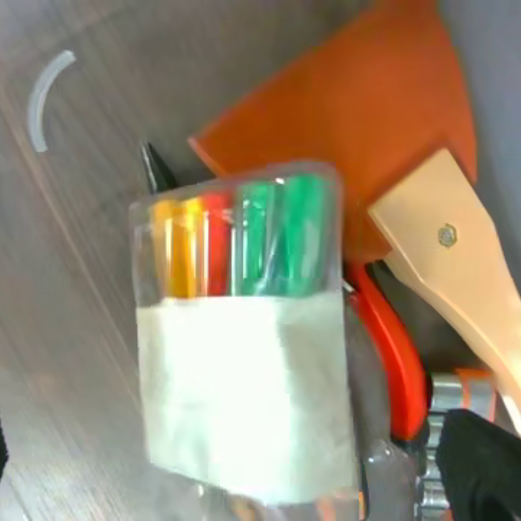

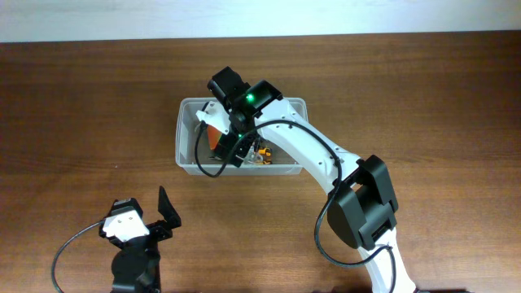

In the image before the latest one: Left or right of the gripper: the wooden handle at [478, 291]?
right
